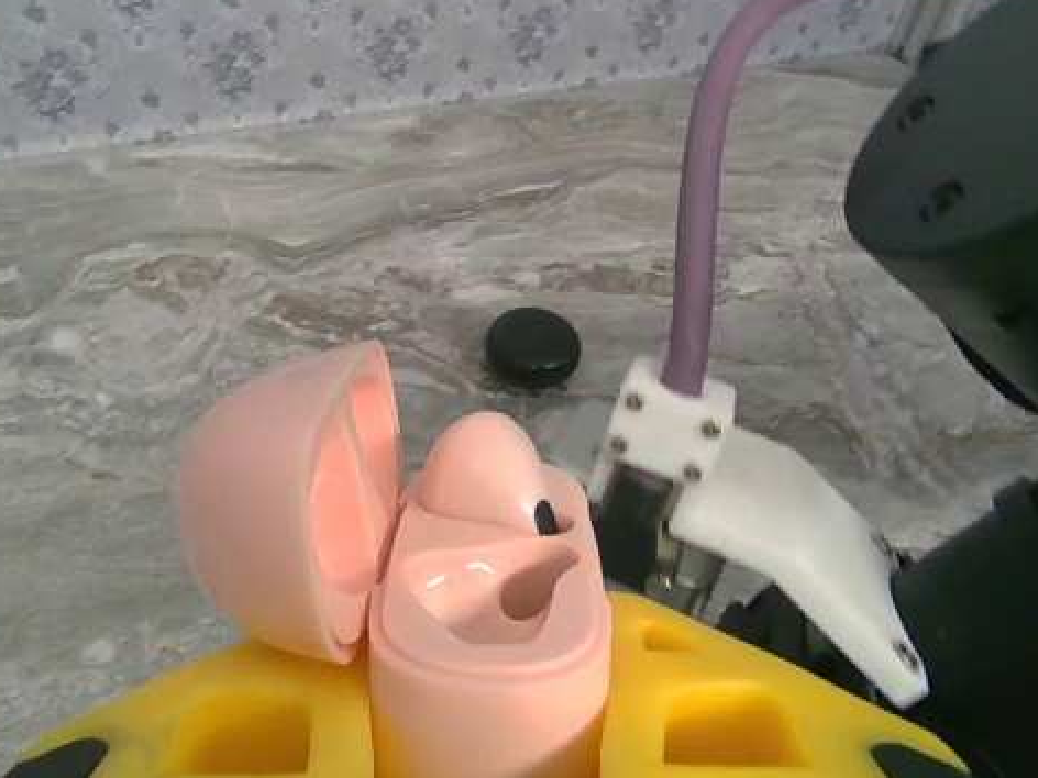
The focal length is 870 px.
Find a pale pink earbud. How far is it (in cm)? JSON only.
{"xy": [484, 471], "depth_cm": 8.8}
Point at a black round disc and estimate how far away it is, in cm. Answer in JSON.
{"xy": [533, 343], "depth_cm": 43.7}
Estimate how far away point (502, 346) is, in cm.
43.4
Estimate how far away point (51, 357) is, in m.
0.42
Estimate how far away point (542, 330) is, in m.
0.45
